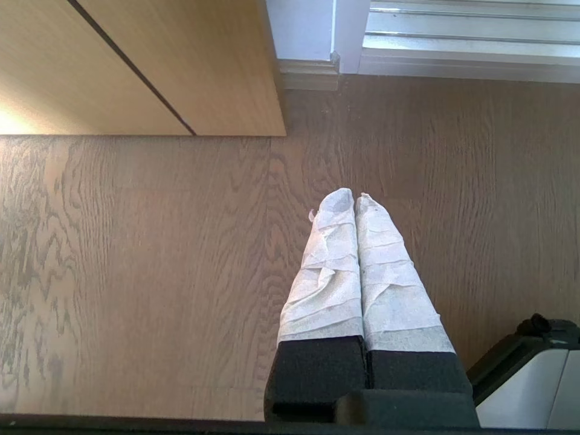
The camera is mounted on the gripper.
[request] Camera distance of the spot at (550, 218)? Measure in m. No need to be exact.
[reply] Approx. 0.63 m.
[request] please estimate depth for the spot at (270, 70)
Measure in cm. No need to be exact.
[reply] Approx. 45 cm.
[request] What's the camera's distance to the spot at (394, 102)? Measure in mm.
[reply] Approx. 675 mm.
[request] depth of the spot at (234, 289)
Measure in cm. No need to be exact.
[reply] Approx. 65 cm.
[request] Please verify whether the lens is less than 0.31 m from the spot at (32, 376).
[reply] No.
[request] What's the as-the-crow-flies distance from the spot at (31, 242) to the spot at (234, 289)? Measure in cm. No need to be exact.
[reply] Approx. 36 cm.
